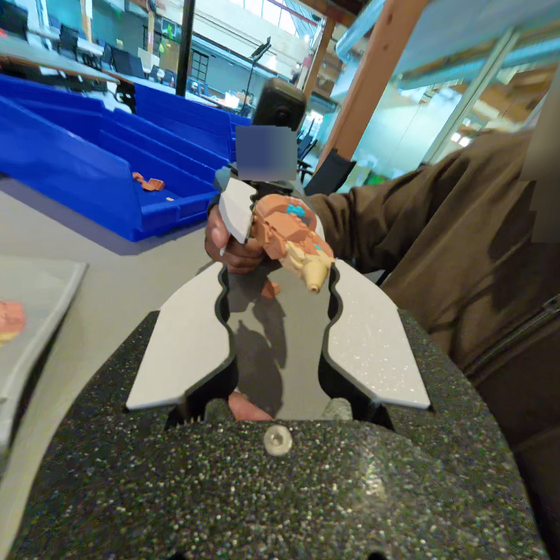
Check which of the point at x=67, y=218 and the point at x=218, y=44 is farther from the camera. The point at x=218, y=44
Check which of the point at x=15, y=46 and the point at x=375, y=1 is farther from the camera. The point at x=375, y=1
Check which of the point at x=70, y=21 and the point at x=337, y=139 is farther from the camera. The point at x=70, y=21
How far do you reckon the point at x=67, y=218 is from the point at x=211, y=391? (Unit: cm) Approximately 35 centimetres
